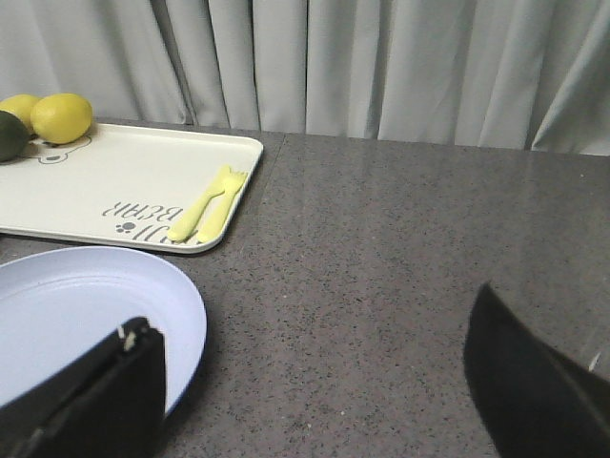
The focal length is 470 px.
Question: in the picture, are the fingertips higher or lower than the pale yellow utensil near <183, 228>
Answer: lower

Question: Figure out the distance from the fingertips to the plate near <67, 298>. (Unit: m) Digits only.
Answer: 0.365

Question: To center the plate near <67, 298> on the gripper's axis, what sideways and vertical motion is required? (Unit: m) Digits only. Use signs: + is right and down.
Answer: [-0.210, 0.140]

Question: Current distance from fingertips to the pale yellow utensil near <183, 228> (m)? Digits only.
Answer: 0.404

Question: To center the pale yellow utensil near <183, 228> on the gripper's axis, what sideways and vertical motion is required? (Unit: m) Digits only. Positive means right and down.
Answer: [-0.132, 0.115]

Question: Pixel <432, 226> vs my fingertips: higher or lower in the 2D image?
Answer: higher

